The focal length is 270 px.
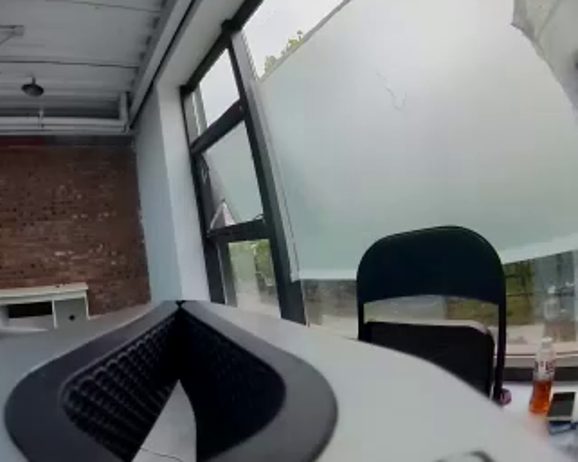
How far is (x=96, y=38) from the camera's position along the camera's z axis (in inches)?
56.32

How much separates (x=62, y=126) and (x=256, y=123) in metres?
2.15

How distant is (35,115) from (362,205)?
3316 millimetres

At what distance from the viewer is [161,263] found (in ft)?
7.81

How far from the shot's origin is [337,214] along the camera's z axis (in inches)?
54.04

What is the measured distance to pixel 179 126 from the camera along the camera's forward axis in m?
2.15

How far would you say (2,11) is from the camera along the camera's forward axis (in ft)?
2.42

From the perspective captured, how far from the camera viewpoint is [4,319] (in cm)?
156.0

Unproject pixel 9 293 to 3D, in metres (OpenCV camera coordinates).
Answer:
(-2.219, 0.696, 1.514)

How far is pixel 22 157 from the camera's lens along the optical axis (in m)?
1.86

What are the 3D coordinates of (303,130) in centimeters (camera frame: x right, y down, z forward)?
(9.6, -52.3, 141.7)

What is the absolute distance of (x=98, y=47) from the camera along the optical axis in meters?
1.53

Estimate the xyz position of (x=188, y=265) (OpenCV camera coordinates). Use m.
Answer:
(-0.786, 0.298, 2.112)

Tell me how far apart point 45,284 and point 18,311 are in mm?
399

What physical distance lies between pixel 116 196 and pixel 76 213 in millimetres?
495

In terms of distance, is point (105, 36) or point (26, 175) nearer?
point (105, 36)

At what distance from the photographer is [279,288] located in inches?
62.51

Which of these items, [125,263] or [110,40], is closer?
[110,40]

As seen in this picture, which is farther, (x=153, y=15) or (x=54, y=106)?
(x=54, y=106)

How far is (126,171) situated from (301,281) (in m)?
2.41

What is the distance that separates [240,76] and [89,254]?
7.845 ft
